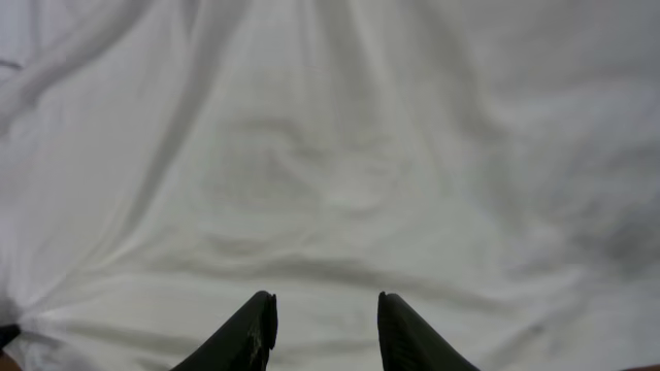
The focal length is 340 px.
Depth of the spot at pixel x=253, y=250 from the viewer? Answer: Looks like 21.3 centimeters.
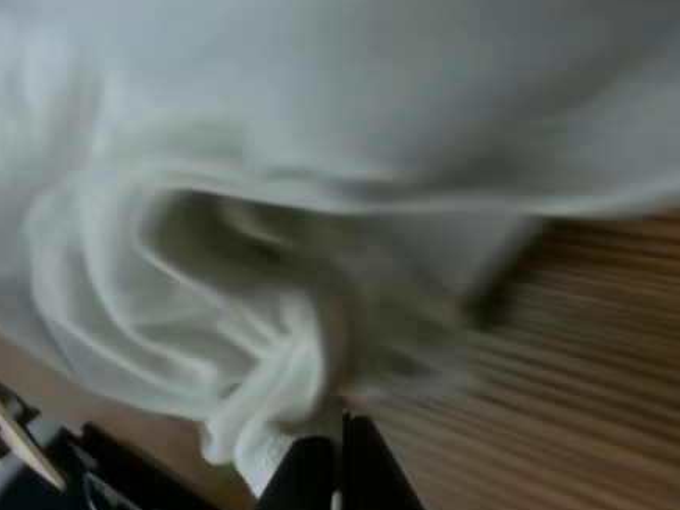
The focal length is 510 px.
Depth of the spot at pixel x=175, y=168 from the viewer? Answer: Looks like 11.9 centimeters.
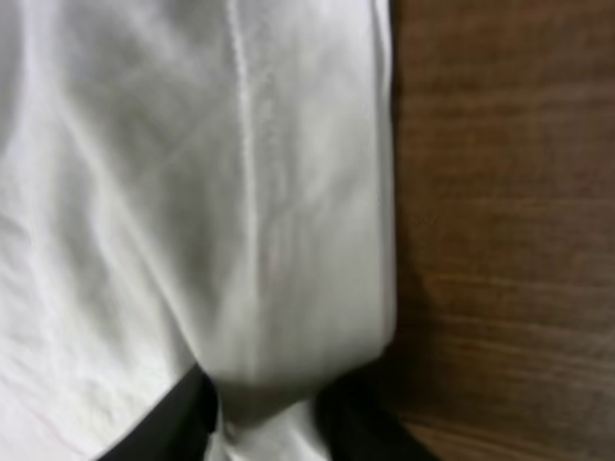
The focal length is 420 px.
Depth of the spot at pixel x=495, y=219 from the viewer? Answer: Looks like 7.7 centimeters.
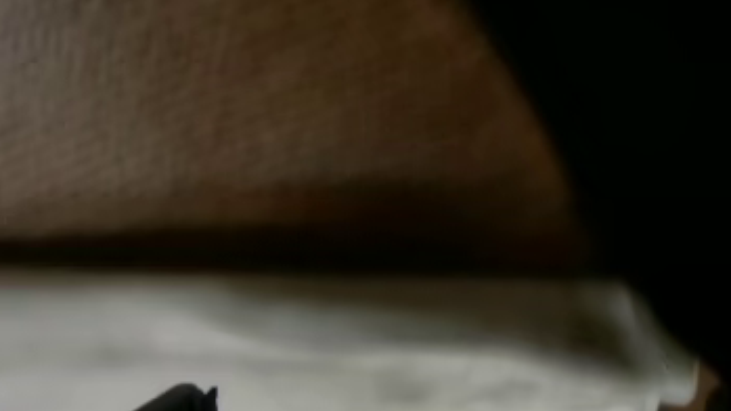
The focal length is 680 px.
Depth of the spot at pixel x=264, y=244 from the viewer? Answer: Looks like 10.9 centimeters.
